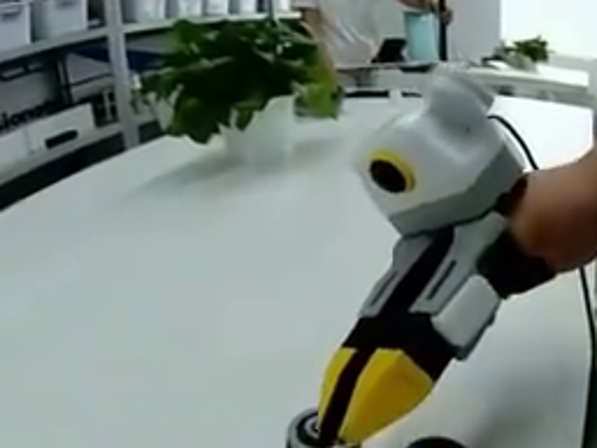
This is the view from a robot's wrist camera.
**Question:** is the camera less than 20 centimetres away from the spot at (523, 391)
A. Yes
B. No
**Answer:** B. No

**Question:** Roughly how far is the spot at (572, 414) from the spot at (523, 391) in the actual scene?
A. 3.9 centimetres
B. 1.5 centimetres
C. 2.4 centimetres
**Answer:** A. 3.9 centimetres

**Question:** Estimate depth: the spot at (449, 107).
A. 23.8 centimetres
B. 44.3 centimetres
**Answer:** A. 23.8 centimetres

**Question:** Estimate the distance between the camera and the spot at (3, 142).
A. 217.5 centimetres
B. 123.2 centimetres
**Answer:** A. 217.5 centimetres

